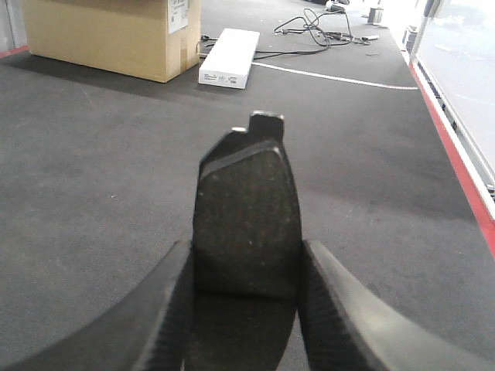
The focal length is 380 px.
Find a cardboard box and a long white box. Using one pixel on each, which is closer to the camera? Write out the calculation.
Cardboard box: pixel (109, 39), depth ≈ 105.8 cm
Long white box: pixel (229, 59), depth ≈ 118.6 cm
Compare the depths: 105.8 < 118.6
Closer: cardboard box
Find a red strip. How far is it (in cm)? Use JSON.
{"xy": [455, 159], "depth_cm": 85.7}
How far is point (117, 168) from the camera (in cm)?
68.9
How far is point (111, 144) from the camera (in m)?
0.759
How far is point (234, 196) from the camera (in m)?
0.120
